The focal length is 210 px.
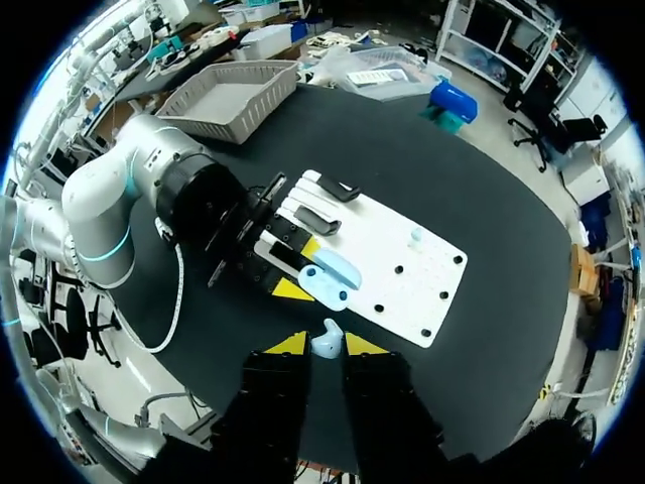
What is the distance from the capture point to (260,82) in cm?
41.6

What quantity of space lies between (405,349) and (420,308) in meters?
0.064

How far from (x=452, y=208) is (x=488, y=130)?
6.296ft

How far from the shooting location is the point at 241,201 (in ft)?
0.613

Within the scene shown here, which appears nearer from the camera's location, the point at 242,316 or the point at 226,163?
the point at 242,316

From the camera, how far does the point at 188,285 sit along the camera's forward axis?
309 millimetres

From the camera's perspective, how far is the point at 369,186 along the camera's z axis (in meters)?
0.329

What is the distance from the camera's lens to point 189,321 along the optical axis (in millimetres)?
296

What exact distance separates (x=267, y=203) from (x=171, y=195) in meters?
0.092

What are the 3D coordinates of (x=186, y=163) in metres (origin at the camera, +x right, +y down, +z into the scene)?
(-0.103, -0.066, 0.121)

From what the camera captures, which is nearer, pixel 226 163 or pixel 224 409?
pixel 224 409

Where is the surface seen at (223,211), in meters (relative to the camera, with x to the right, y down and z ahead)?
(-0.095, -0.039, 0.176)

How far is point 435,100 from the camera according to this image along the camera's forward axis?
886mm

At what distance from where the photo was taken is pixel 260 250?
0.305m

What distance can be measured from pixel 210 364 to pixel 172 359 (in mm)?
95

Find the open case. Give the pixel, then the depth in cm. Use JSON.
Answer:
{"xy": [330, 284], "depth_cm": 18.0}

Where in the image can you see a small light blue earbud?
[328,340]

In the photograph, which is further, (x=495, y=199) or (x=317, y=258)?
(x=495, y=199)

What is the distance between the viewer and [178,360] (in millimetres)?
281
